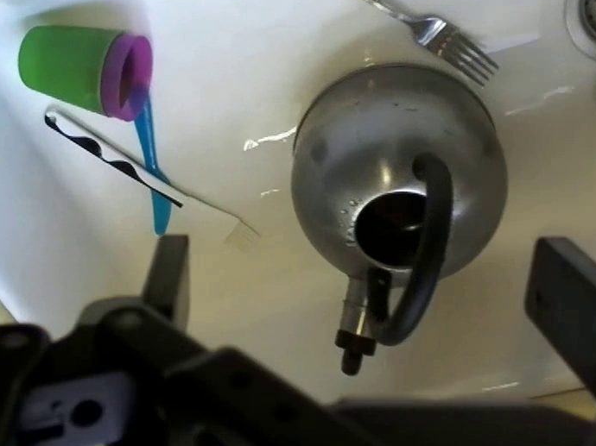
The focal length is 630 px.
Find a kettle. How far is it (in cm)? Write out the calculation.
Location: (400, 160)
Endpoints: (307, 237), (506, 177)
Size in pixels = sqrt((506 - 307)**2 + (237 - 177)**2) = 208 px
True size ~ 17.0 cm
Distance from the camera = focal length * true size / size in pixels = 630 * 17.0 / 208 = 51.5 cm
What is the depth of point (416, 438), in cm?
8.8
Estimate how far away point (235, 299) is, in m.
0.722
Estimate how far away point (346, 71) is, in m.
0.572
